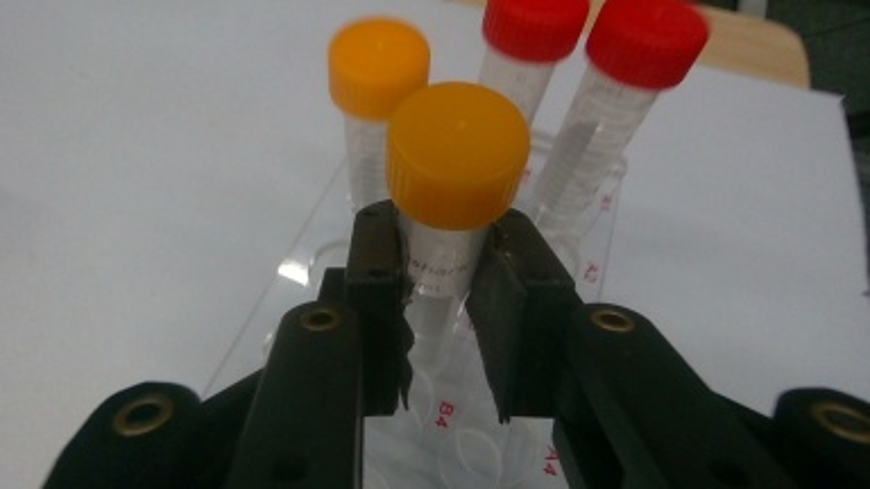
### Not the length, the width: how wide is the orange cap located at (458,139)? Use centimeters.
roughly 1.6 centimeters

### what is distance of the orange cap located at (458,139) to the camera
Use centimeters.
I'd say 5.7 centimeters.

